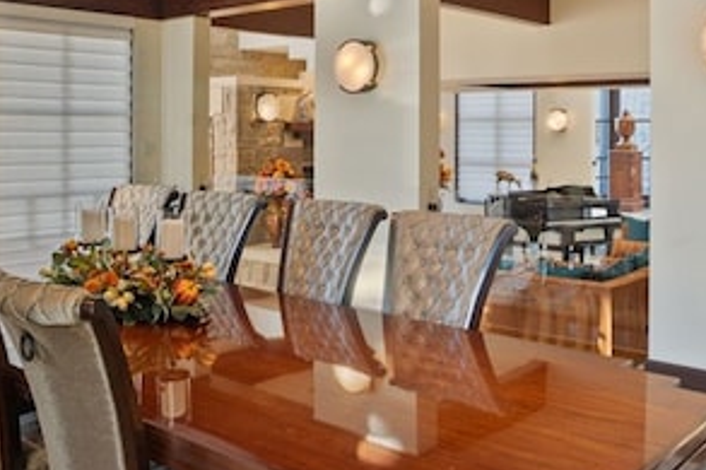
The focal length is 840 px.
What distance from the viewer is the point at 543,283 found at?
16.3 ft

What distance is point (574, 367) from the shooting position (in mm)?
2236

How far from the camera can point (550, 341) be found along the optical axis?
4.86 meters

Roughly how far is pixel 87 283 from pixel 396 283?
3.35 ft

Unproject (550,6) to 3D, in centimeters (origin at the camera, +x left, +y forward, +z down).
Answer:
(-166, 678, -192)

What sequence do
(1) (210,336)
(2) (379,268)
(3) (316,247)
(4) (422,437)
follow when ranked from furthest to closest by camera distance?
(2) (379,268)
(3) (316,247)
(1) (210,336)
(4) (422,437)

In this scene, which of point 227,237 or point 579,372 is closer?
point 579,372

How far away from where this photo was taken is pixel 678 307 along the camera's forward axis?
12.7 feet

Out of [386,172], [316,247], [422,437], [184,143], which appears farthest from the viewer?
[184,143]

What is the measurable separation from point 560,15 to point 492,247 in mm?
4652

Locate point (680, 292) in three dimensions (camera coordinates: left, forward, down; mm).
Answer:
(-1514, 3869, 260)

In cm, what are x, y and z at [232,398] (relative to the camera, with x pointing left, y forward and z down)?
(27, 199, 37)

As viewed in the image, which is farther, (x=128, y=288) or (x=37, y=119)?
(x=37, y=119)

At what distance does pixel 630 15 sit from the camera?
641 cm

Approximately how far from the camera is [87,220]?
2.90 m

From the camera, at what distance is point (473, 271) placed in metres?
2.74

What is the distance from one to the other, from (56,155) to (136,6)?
1.28 metres

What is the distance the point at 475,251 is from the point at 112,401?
1.38 metres

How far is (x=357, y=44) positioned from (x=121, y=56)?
2190 millimetres

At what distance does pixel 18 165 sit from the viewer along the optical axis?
575cm

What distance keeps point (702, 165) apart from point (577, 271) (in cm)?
146

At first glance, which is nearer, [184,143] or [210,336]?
[210,336]

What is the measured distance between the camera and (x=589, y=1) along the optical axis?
659 centimetres
